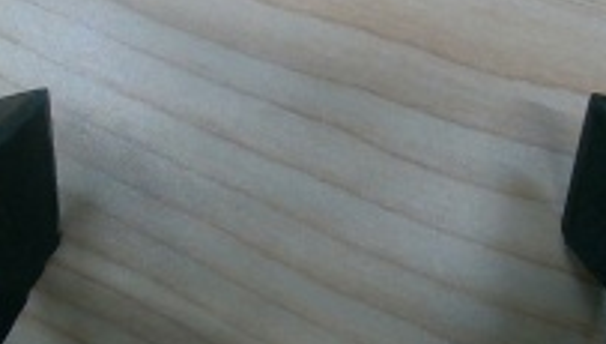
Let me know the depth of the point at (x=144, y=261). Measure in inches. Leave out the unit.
3.9

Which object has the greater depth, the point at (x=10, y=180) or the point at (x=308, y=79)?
point at (x=308, y=79)

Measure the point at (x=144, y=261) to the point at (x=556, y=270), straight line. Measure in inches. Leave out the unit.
2.5

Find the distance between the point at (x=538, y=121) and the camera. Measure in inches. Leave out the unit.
4.5

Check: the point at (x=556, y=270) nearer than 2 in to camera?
No

